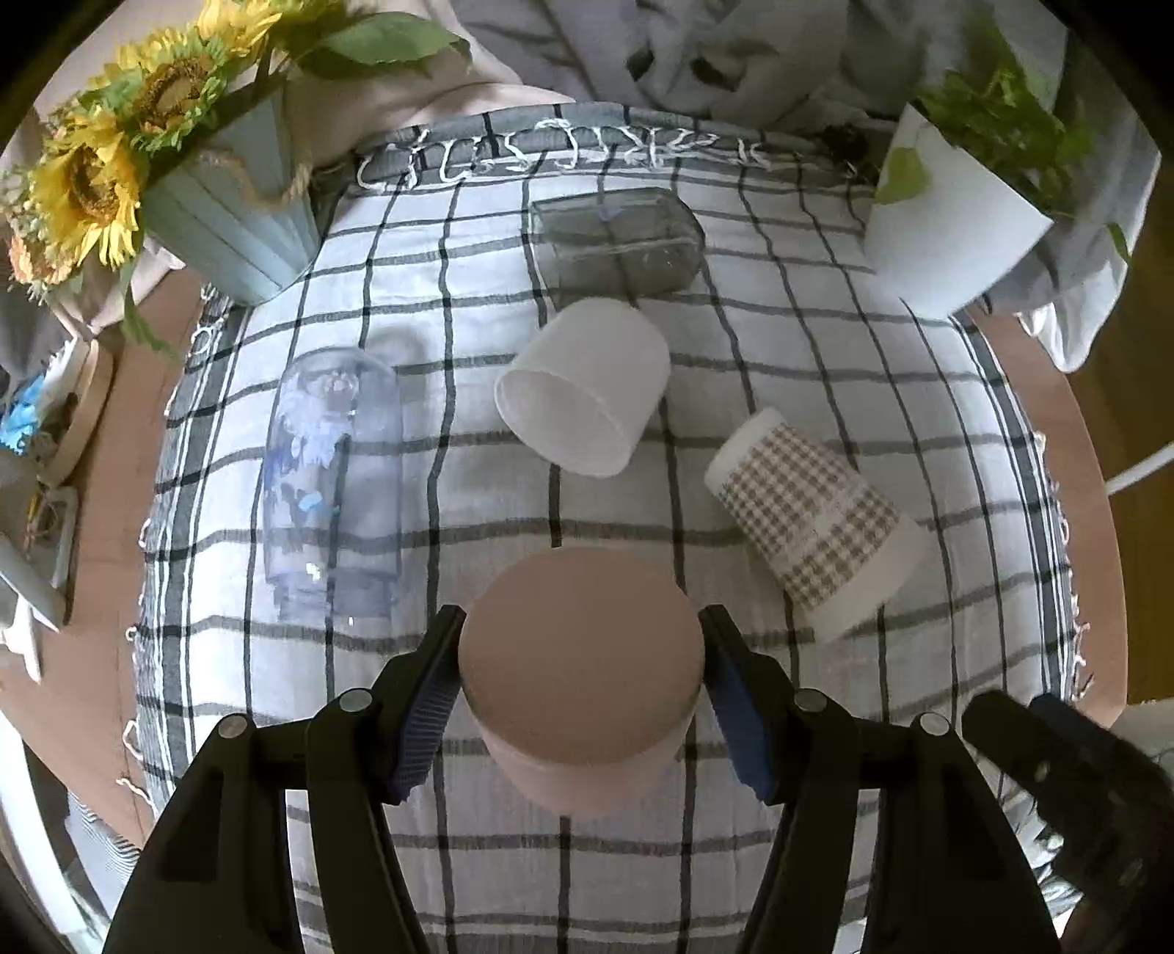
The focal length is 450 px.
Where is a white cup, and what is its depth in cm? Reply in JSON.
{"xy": [584, 397], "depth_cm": 17.2}
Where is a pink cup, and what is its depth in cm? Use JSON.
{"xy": [580, 676], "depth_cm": 8.8}
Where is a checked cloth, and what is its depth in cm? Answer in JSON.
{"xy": [771, 309], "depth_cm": 26.4}
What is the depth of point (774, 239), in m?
0.289
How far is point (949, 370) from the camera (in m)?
0.254
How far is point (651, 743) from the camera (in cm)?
8.1
